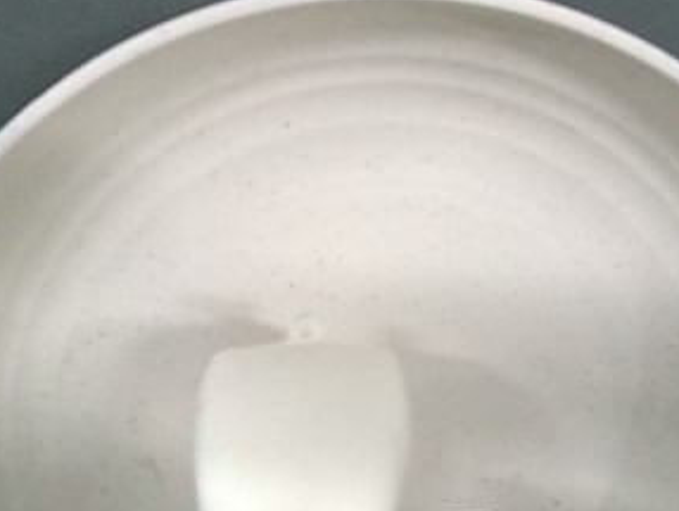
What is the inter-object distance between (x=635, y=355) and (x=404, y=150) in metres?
0.07

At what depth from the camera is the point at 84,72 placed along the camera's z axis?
166 mm

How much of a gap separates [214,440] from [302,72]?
74 mm

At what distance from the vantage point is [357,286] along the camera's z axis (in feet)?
0.64

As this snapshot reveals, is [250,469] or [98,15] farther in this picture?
[98,15]

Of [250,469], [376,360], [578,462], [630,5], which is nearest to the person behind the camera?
[250,469]

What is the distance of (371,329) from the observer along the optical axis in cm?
19.6

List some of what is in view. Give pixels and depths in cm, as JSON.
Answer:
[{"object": "plate", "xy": [592, 224], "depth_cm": 18.8}, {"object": "off-white bun", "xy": [305, 488], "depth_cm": 13.4}]

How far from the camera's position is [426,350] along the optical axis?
198mm

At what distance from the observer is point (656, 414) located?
19.7cm

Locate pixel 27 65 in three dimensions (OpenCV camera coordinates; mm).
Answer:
(-61, -37, 186)

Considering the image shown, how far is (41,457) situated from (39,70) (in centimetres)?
8.0

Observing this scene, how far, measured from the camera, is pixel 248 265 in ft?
0.63

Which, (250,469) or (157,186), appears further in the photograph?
(157,186)

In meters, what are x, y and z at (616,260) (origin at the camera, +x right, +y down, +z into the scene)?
(0.058, 0.001, 0.190)

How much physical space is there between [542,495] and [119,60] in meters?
0.13

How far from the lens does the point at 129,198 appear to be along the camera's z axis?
18.6 centimetres

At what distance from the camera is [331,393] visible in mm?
148
